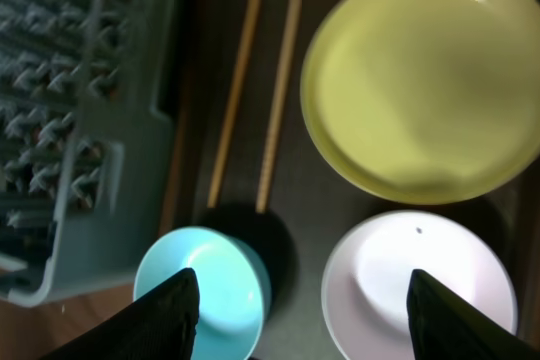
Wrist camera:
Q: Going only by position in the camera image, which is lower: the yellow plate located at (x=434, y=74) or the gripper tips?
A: the gripper tips
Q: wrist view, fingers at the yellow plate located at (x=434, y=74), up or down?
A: up
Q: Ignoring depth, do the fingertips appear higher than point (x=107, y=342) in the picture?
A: yes
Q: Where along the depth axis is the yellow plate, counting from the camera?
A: about 26 centimetres
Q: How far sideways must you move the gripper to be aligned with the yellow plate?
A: 11 centimetres right
